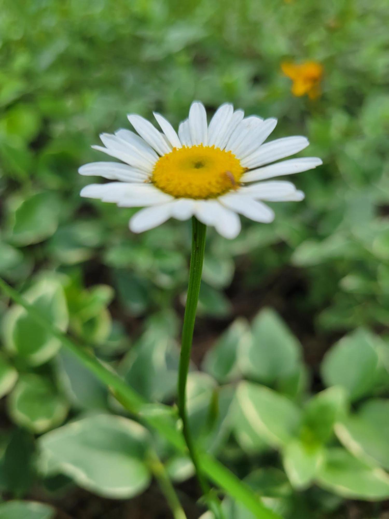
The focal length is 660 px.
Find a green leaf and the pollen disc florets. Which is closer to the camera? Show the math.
Green leaf: pixel (99, 454), depth ≈ 22.8 cm
Pollen disc florets: pixel (197, 172), depth ≈ 13.9 cm
Compare the depths: 13.9 < 22.8
Answer: pollen disc florets
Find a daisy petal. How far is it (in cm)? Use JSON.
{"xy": [126, 193], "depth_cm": 12.9}
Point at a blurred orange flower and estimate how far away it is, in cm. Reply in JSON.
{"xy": [304, 77], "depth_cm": 35.8}
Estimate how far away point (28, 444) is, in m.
0.251
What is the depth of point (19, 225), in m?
0.298
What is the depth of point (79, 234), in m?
0.307
